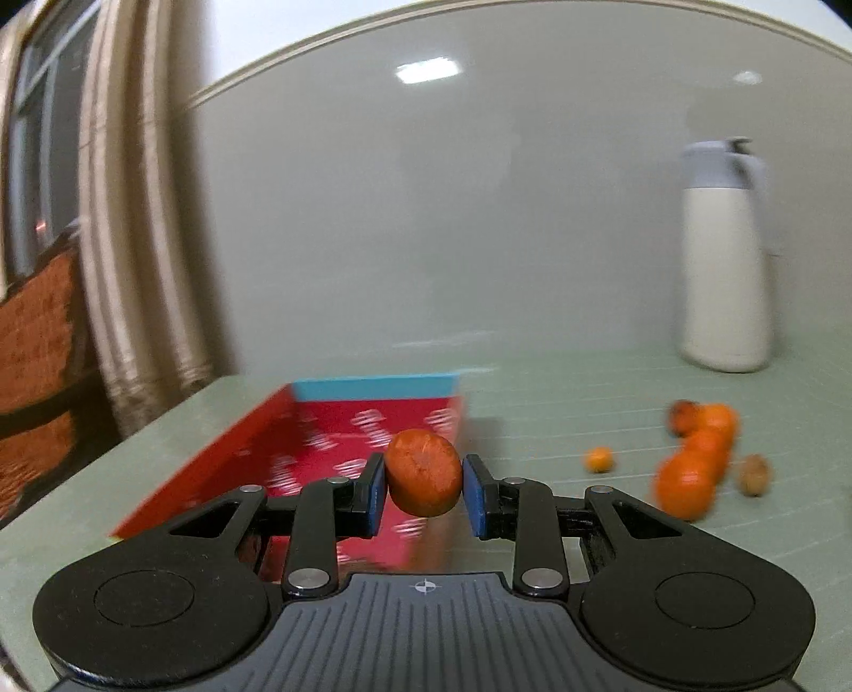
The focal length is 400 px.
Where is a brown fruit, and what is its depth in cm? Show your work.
Pixel: (421, 464)
Endpoints: (385, 472), (461, 472)
Apparent span = 461 - 385 = 76 px
Physical span ~ 2.6 cm
Depth = focal length * physical span / apparent span = 400 * 2.6 / 76 = 13.7 cm
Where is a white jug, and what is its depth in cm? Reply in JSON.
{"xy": [726, 282], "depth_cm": 33.4}
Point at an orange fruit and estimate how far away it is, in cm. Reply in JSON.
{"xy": [685, 486], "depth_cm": 18.0}
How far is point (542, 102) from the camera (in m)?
0.429
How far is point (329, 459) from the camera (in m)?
0.331
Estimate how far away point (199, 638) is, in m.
0.040
